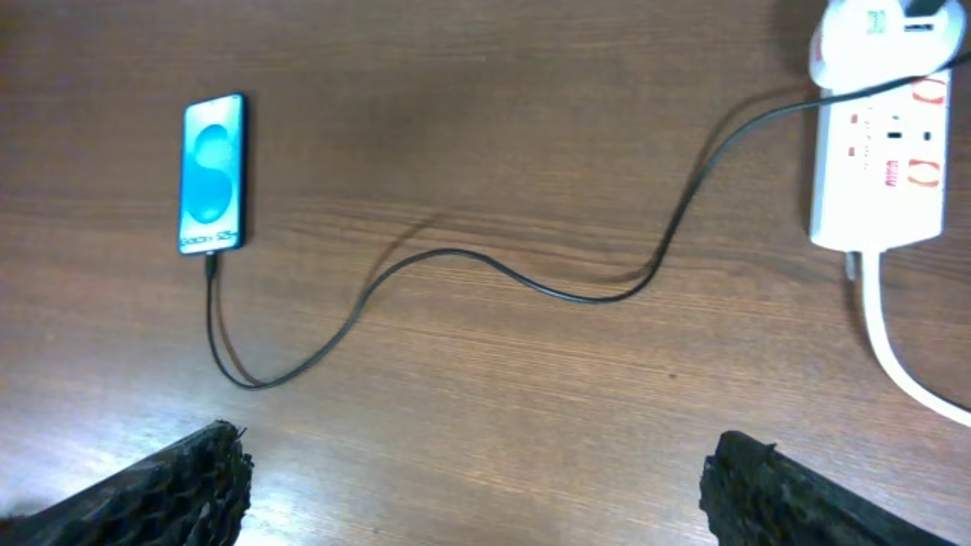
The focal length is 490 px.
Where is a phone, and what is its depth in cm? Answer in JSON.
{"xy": [214, 126], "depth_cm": 48.9}
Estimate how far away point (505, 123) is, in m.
0.414
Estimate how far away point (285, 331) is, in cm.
44.2
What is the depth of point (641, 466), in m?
0.349
